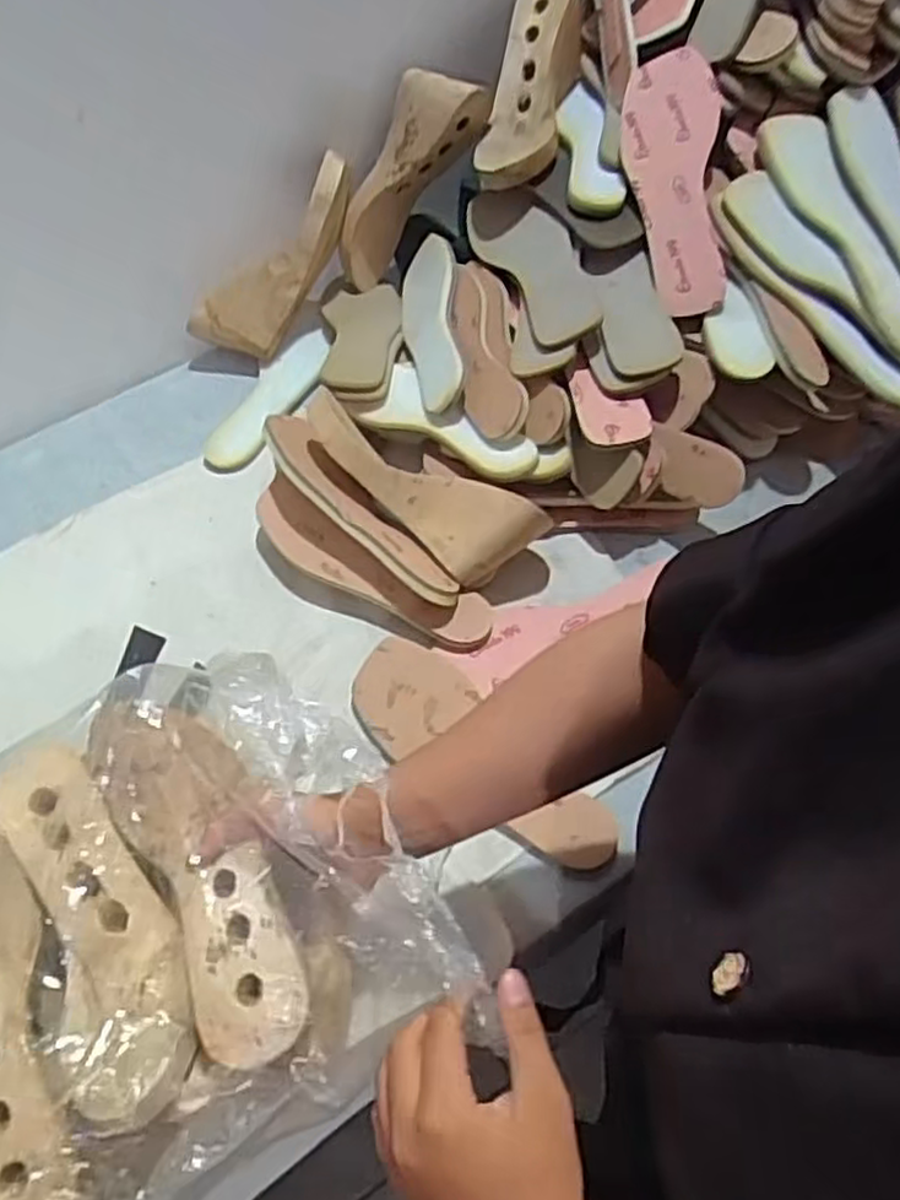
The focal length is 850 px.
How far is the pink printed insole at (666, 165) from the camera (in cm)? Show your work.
Edge pixels: (668, 52), (676, 318)
Physical span ≈ 23.2 cm
Apparent span = sqrt((676 - 668)^2 + (318 - 52)^2) = 266 px
Depth = focal length * physical span / apparent span = 850 * 23.2 / 266 = 74.1 cm
